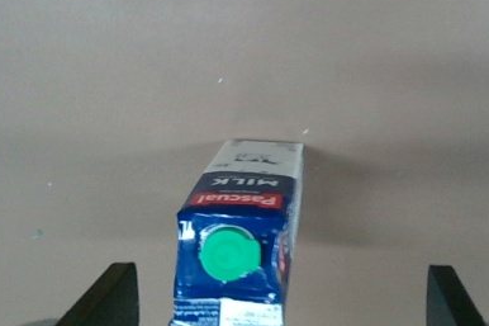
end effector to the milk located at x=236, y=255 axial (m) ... 0.128
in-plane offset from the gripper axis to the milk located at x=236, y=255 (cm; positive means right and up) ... (-3.6, -3.8)
